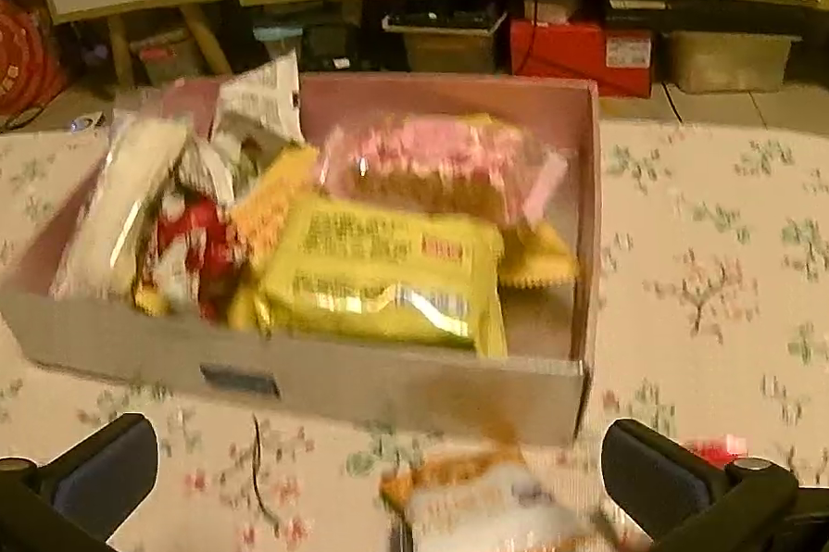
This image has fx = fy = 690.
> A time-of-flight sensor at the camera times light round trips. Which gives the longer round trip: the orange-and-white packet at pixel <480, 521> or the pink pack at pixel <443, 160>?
the pink pack
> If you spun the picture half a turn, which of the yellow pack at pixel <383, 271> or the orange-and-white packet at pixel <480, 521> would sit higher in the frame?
the orange-and-white packet
